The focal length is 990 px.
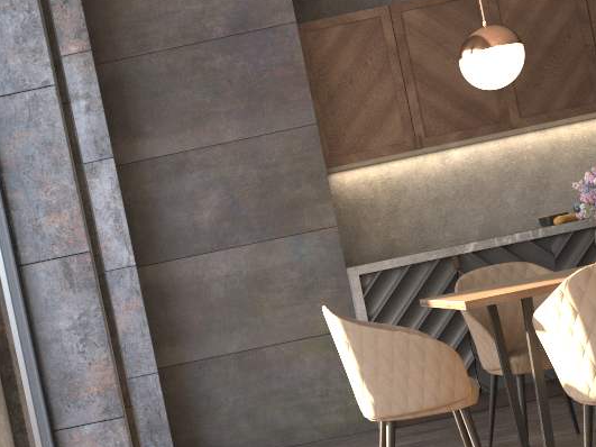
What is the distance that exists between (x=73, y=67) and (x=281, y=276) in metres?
1.65

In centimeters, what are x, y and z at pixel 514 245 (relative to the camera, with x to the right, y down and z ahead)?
(122, 13, 580)

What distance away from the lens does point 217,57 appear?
5.82 m

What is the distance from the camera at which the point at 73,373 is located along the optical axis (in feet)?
11.3

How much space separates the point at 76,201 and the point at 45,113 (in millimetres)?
329

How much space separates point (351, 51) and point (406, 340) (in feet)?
9.40

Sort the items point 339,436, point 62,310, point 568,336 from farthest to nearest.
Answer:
point 339,436
point 62,310
point 568,336

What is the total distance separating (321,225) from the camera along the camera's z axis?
19.0 ft

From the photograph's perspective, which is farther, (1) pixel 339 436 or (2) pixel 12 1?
(1) pixel 339 436

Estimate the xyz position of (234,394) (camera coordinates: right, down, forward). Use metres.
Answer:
(-0.37, 0.99, 5.70)

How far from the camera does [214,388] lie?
18.7 ft

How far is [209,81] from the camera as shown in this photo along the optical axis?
5.80m

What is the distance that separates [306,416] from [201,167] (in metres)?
1.56

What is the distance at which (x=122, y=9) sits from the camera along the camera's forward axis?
5796 millimetres

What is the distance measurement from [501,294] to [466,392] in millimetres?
397

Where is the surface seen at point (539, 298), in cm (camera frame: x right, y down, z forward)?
(109, 35, 464)

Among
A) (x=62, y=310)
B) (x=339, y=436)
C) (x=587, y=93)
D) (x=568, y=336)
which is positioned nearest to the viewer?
(x=568, y=336)

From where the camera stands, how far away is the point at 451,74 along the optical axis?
6.06 metres

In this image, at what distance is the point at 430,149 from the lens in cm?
620

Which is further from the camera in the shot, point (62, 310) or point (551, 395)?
point (551, 395)

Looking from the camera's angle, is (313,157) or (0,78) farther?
(313,157)

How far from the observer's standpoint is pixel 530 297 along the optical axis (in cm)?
360

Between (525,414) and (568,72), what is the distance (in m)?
2.62
